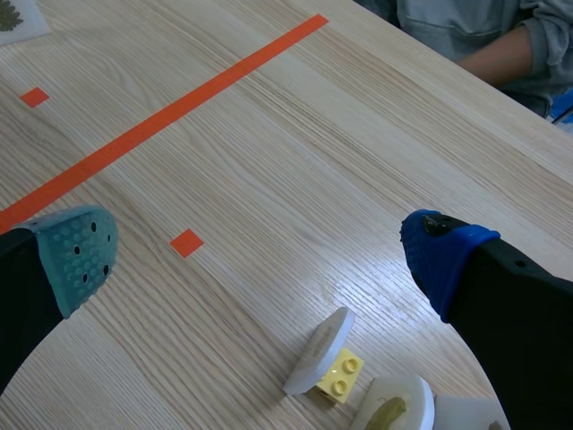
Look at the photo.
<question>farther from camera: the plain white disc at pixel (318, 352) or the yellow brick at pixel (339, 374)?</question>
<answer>The yellow brick</answer>
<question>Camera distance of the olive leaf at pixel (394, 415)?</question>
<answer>Approximately 19.7 centimeters</answer>
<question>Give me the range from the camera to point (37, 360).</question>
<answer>Approximately 23.5 centimeters</answer>
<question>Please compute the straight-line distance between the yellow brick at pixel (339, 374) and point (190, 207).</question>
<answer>Approximately 17.9 centimeters</answer>
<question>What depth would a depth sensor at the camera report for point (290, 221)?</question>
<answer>Approximately 30.9 centimeters</answer>
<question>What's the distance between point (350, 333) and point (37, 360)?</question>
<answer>Approximately 22.2 centimeters</answer>
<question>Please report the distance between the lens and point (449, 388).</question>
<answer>Approximately 26.2 centimeters</answer>
